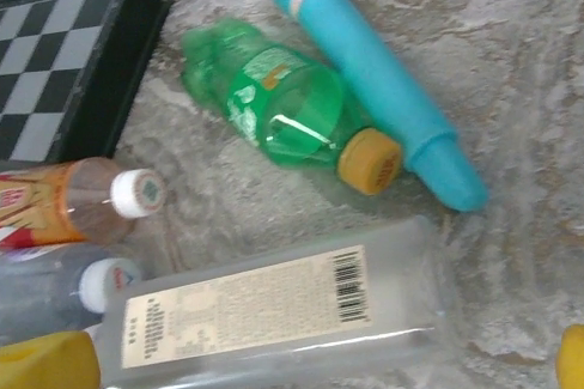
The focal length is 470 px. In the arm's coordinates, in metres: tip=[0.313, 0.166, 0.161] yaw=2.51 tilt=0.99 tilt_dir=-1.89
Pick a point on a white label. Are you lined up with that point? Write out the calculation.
White label: pixel (310, 297)
Going straight down, the gripper lands at: (463, 385)
Gap right in the image ≈ -0.046 m
Gap up in the image ≈ 0.032 m
Image right, in the arm's axes = (cos(yaw), sin(yaw)) = (cos(2.51), sin(2.51)) = (-0.807, 0.590)
Image up, in the arm's axes = (-sin(yaw), cos(yaw)) = (-0.590, -0.807)
Move = gap right · image right + gap up · image up = -0.046 · (-0.807, 0.590) + 0.032 · (-0.590, -0.807) = (0.018, -0.053) m
Target = tip + move = (0.313, 0.166) + (0.018, -0.053) = (0.331, 0.113) m
Distance to move = √(0.018² + (-0.053)²) = 0.056 m
Lined up (within 0.02 m)? 0.056 ≥ 0.02, so no
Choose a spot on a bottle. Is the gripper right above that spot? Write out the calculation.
Bottle: pixel (289, 103)
Going straight down, the gripper lands at: (463, 385)
Gap right in the image ≈ -0.056 m
Gap up in the image ≈ 0.129 m
Image right, in the arm's axes = (cos(yaw), sin(yaw)) = (cos(2.51), sin(2.51)) = (-0.807, 0.590)
Image up, in the arm's axes = (-sin(yaw), cos(yaw)) = (-0.590, -0.807)
Move = gap right · image right + gap up · image up = -0.056 · (-0.807, 0.590) + 0.129 · (-0.590, -0.807) = (-0.031, -0.137) m
Target = tip + move = (0.313, 0.166) + (-0.031, -0.137) = (0.282, 0.029) m
Distance to move = √((-0.031)² + (-0.137)²) = 0.140 m
Lined up (within 0.02 m)? 0.140 ≥ 0.02, so no
